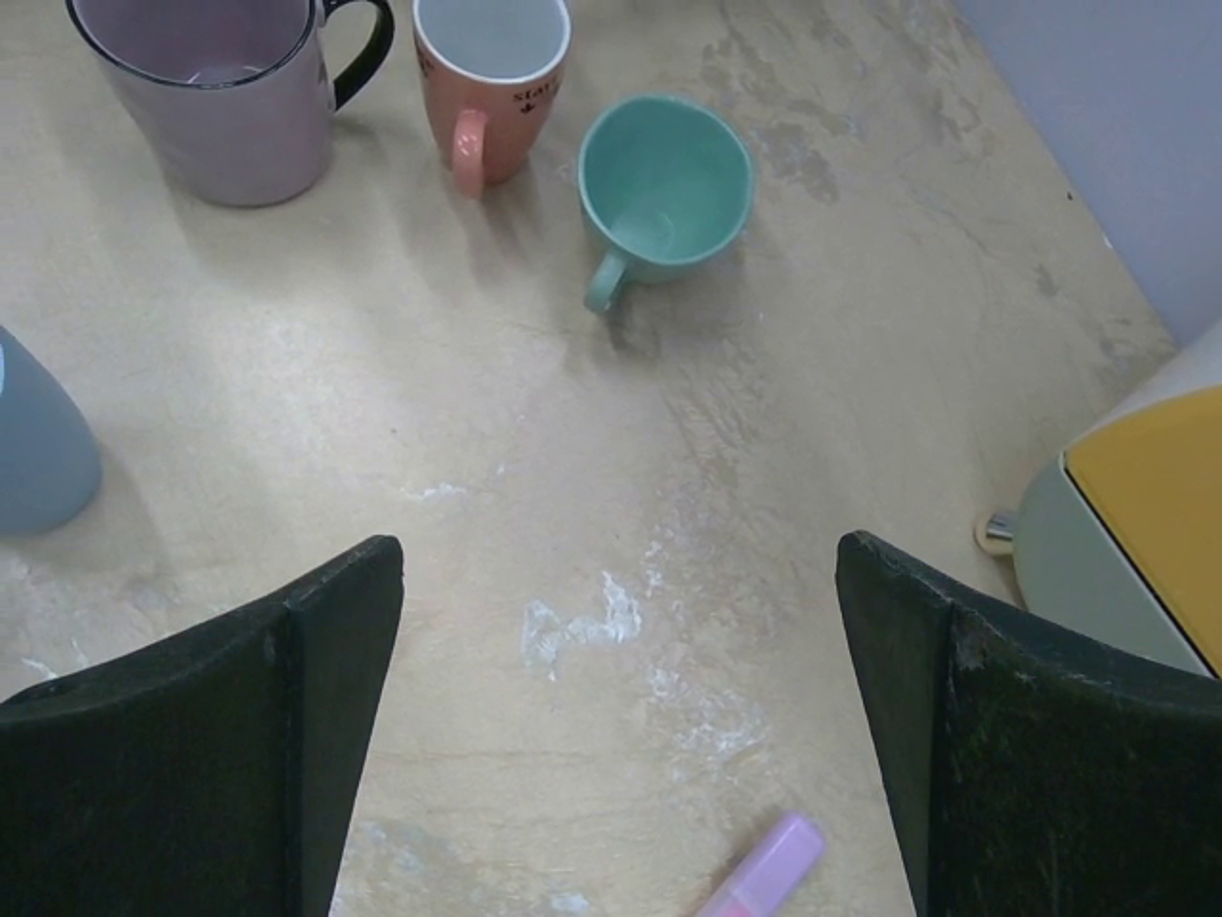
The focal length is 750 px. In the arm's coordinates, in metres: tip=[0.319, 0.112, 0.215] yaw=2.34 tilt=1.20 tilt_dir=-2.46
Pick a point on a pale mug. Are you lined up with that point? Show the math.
Pale mug: pixel (489, 58)
Spot straight below the gripper: (519, 631)
Offset right in the picture ≈ -0.032 m
Offset up in the picture ≈ 0.263 m
Picture right, in the arm's axes = (cos(yaw), sin(yaw)) = (cos(2.34), sin(2.34)) = (-0.696, 0.718)
Picture up, in the arm's axes = (-sin(yaw), cos(yaw)) = (-0.718, -0.696)
Move = offset right * picture right + offset up * picture up = -0.032 * (-0.696, 0.718) + 0.263 * (-0.718, -0.696) = (-0.167, -0.206) m
Goal = tip + move = (0.319, 0.112) + (-0.167, -0.206) = (0.152, -0.094) m
Length of the move = sqrt((-0.167)^2 + (-0.206)^2) = 0.265 m
Lined up (within 0.02 m)? 0.265 >= 0.02, so no
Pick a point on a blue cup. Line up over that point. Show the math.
Blue cup: pixel (48, 449)
Spot straight below the gripper: (519, 631)
Offset right in the picture ≈ -0.174 m
Offset up in the picture ≈ 0.053 m
Picture right, in the arm's axes = (cos(yaw), sin(yaw)) = (cos(2.34), sin(2.34)) = (-0.696, 0.718)
Picture up, in the arm's axes = (-sin(yaw), cos(yaw)) = (-0.718, -0.696)
Move = offset right * picture right + offset up * picture up = -0.174 * (-0.696, 0.718) + 0.053 * (-0.718, -0.696) = (0.083, -0.162) m
Goal = tip + move = (0.319, 0.112) + (0.083, -0.162) = (0.402, -0.050) m
Length of the move = sqrt(0.083^2 + (-0.162)^2) = 0.182 m
Lined up to begin with (within 0.02 m)? 0.182 >= 0.02, so no
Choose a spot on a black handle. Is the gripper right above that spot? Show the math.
Black handle: pixel (363, 67)
Spot straight below the gripper: (519, 631)
Offset right in the picture ≈ -0.091 m
Offset up in the picture ≈ 0.264 m
Picture right, in the arm's axes = (cos(yaw), sin(yaw)) = (cos(2.34), sin(2.34)) = (-0.696, 0.718)
Picture up, in the arm's axes = (-sin(yaw), cos(yaw)) = (-0.718, -0.696)
Move = offset right * picture right + offset up * picture up = -0.091 * (-0.696, 0.718) + 0.264 * (-0.718, -0.696) = (-0.126, -0.249) m
Goal = tip + move = (0.319, 0.112) + (-0.126, -0.249) = (0.193, -0.137) m
Length of the move = sqrt((-0.126)^2 + (-0.249)^2) = 0.279 m
Lined up (within 0.02 m)? 0.279 >= 0.02, so no
